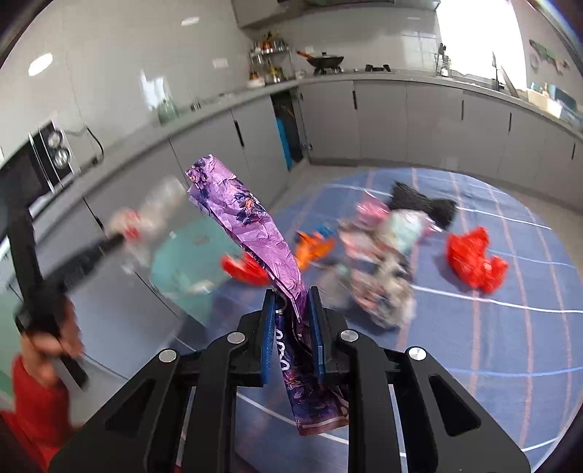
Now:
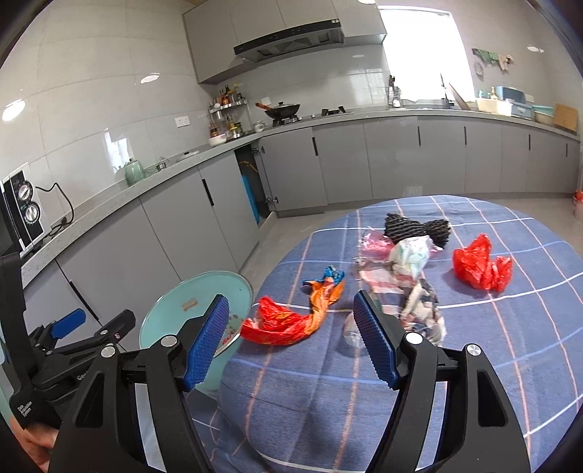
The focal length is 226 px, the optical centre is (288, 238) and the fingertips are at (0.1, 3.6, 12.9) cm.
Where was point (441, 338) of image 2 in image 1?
[407, 320]
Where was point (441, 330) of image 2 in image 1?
[407, 312]
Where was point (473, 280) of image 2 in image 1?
[460, 271]
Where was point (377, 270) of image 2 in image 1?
[360, 236]
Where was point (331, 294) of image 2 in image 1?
[317, 249]
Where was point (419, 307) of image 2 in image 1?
[390, 282]
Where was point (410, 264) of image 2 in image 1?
[397, 237]
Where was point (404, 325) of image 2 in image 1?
[369, 297]
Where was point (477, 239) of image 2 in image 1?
[474, 230]
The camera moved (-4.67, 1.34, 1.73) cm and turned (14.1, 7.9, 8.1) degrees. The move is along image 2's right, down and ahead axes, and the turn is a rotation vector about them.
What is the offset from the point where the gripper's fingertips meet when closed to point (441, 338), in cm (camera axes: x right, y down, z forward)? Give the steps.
In image 1: (407, 320)
Lens distortion: too large to triangulate
Estimated depth ≈ 15.8 cm
Right of the camera ≈ 14.2 cm
Down from the camera ≈ 9.3 cm
Offset = (right, down, depth) − fingertips = (14.2, 9.3, 15.8) − (0.1, 3.6, 12.9) = (14.1, 5.7, 2.9) cm
Between the fingers? no
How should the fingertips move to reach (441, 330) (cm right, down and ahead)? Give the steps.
In image 1: (407, 312)
Lens distortion: too large to triangulate
Estimated depth ≈ 16.3 cm
Right of the camera ≈ 14.3 cm
Down from the camera ≈ 8.6 cm
Offset = (right, down, depth) − fingertips = (14.3, 8.6, 16.3) − (0.1, 3.6, 12.9) = (14.2, 5.0, 3.4) cm
Between the fingers? no
